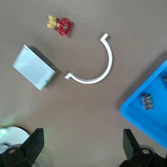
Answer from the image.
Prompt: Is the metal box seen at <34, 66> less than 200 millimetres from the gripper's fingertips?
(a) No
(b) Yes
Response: (a) No

